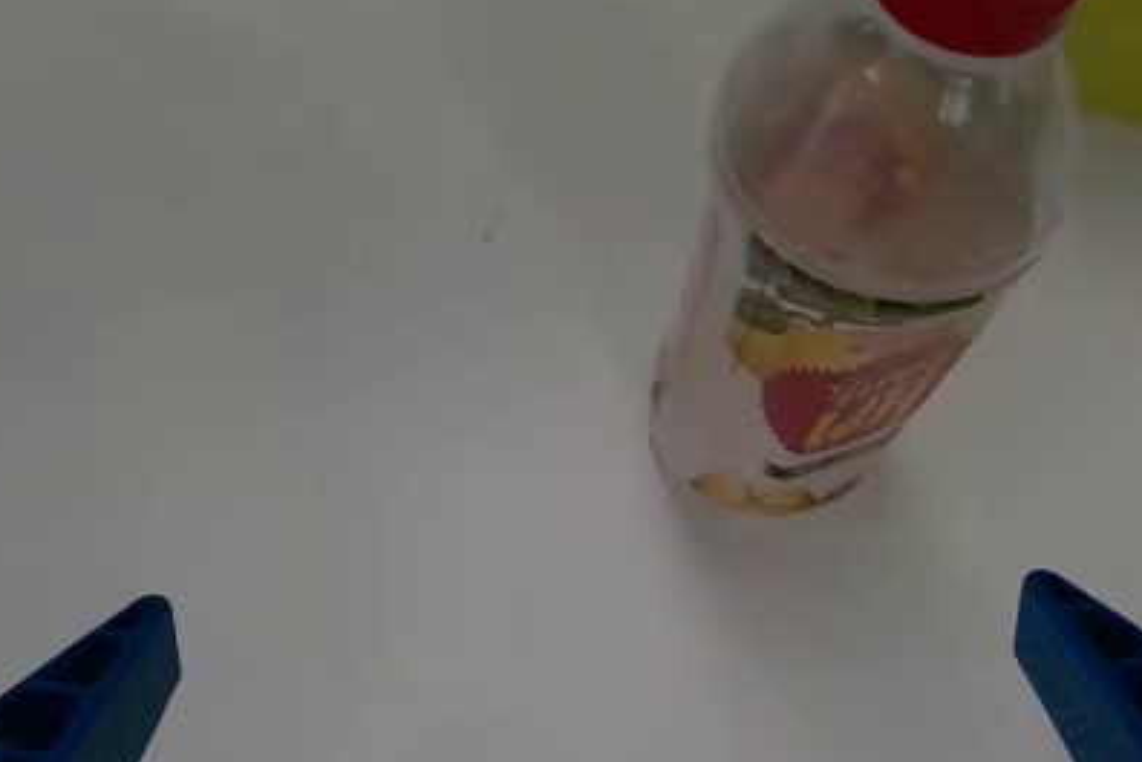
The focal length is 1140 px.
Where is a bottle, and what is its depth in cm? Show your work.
Pixel: (869, 183)
Endpoints: (713, 117), (1062, 196)
Apparent size = √((1062 - 713)² + (196 - 117)²) = 358 px
Actual size ≈ 6.2 cm
Distance from the camera = focal length × actual size / apparent size = 1140 × 6.2 / 358 = 19.7 cm
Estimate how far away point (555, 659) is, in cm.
29.1
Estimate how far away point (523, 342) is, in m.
0.334
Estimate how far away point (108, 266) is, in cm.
32.9
